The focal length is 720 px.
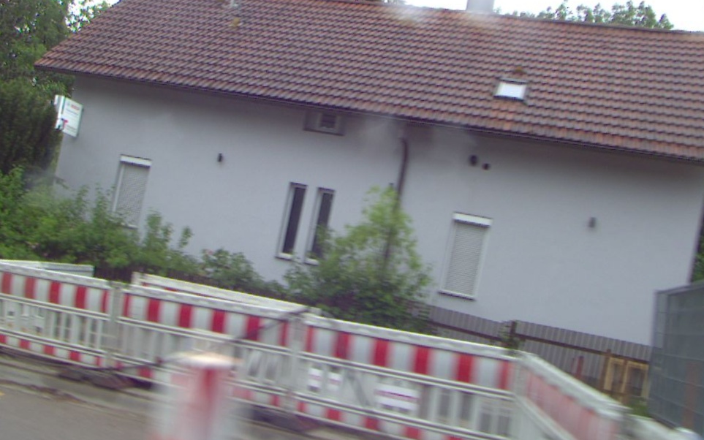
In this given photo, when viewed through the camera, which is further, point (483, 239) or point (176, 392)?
point (483, 239)

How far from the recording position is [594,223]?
527 inches

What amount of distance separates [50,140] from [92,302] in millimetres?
7950

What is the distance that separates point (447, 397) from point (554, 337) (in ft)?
15.5

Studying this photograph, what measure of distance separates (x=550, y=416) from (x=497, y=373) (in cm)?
97

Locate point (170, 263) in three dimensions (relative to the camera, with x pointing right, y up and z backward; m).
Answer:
(-3.36, -0.77, -13.08)

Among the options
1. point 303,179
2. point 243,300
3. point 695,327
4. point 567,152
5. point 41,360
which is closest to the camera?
point 41,360

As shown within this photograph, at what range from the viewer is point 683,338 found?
1021 centimetres

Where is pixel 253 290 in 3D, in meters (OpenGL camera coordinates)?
(-1.80, -1.22, -12.88)

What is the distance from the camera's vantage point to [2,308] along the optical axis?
8412 mm

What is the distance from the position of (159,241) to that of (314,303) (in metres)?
3.37

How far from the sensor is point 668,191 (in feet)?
43.5

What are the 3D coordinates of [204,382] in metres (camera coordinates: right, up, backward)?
(-1.54, -1.63, -7.31)

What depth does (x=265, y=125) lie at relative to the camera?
15.0 metres

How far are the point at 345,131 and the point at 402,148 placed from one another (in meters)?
1.21

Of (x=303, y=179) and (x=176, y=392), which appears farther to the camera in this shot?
(x=303, y=179)

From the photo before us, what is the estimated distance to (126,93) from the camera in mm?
15819

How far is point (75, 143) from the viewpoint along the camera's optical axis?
629 inches

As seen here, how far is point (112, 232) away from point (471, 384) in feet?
29.1

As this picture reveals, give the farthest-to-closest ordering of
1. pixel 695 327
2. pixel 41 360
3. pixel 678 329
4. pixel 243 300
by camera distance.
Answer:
pixel 243 300, pixel 678 329, pixel 695 327, pixel 41 360

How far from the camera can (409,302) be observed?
12.5 m

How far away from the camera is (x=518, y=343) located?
40.0ft

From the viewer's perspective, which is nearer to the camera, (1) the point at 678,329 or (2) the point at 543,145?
(1) the point at 678,329
